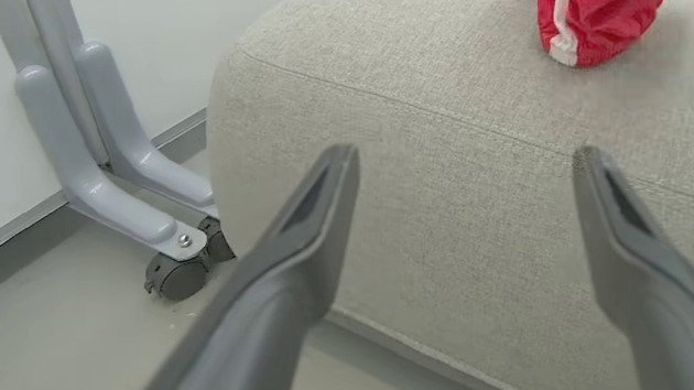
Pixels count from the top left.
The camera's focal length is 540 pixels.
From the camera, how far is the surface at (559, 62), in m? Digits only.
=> 0.355
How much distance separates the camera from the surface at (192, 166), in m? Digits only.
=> 0.821
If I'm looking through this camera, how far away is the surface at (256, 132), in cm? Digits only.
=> 44.6
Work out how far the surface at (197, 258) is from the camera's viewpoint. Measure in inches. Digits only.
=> 26.2
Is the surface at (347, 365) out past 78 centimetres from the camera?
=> No.
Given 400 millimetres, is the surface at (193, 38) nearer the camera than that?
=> No.
